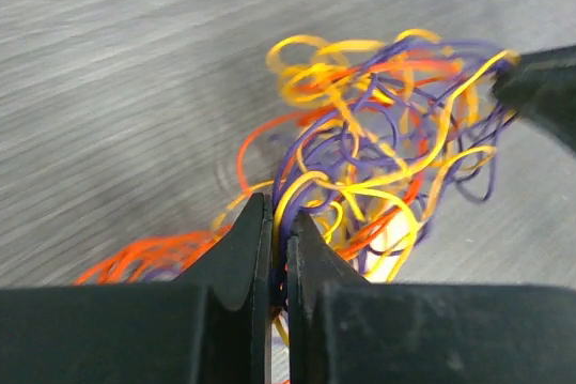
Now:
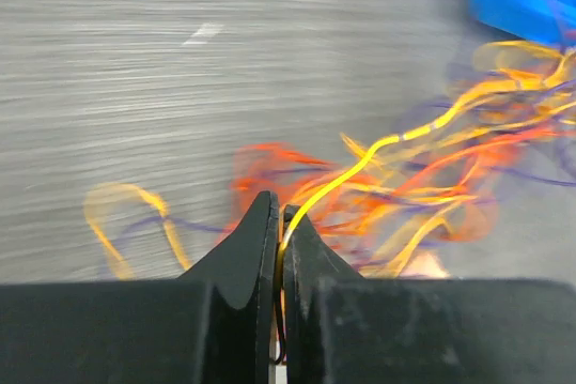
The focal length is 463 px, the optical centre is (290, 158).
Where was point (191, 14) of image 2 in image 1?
out of view
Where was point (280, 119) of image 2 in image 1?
[154, 73]
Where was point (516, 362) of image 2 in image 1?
on the gripper
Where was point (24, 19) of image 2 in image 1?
out of view
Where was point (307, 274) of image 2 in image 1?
on the gripper
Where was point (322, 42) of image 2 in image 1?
out of view
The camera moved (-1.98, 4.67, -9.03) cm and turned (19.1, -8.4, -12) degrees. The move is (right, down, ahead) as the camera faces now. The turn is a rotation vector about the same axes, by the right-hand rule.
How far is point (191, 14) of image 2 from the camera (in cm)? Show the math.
Match in image 1: out of view, so can't triangulate
Depth ≈ 28.3 cm
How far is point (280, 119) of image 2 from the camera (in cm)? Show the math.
Match in image 1: (154, 73)
Lens distortion: small
With the camera's turn undone = (154, 73) rotated by (-19.1, 8.4, 12) degrees = (230, 210)
Disparity in y = 210 - 119 = 91 px
Pixels from centre = 210 - 158 = 52 px
Depth = (focal length × move down - pixels from centre × move ahead) / disparity = (463 × 4.67 - 52 × (-9.03)) / 91 = (2162.21 - (-469.56)) / 91 = 2631.77 / 91 = 28.9 cm
